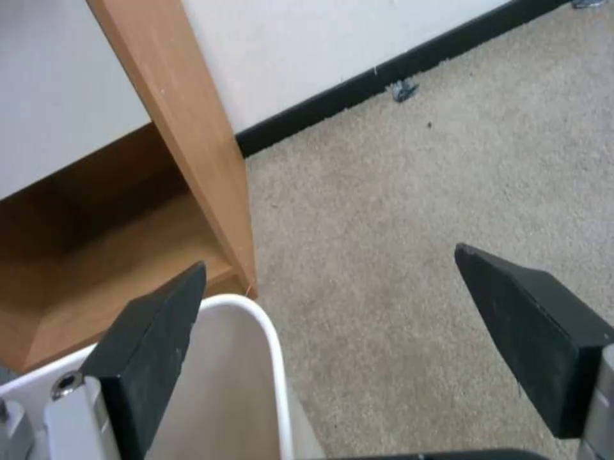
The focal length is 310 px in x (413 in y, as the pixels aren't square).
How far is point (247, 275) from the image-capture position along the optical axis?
531 millimetres

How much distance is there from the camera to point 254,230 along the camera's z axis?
63.4 centimetres

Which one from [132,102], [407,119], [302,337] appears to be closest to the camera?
[132,102]

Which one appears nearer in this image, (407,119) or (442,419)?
(442,419)

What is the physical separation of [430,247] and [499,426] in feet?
0.703

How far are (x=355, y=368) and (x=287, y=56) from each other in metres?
0.527

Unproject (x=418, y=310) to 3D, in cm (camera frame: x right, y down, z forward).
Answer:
(16.1, 8.8, 45.9)

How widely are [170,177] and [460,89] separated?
673mm

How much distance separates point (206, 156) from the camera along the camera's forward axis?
19.44 inches

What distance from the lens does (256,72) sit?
0.700 meters

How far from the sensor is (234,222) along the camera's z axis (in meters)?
0.548

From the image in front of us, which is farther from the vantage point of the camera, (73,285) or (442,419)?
(73,285)

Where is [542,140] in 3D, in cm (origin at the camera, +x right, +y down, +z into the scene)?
(42.8, -12.7, 56.8)

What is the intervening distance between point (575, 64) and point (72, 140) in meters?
0.900

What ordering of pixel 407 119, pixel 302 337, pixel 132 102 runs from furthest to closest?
pixel 407 119
pixel 302 337
pixel 132 102

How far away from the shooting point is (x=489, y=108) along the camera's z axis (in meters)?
0.642

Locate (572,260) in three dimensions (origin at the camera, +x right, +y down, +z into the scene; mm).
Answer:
(377, 32, 442)

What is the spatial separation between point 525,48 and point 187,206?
0.804m

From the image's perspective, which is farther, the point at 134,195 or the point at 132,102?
the point at 134,195

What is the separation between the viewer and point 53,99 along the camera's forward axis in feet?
1.073

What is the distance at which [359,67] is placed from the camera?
2.486ft

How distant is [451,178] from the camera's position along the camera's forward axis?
57.5 cm

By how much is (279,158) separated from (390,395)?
472 millimetres
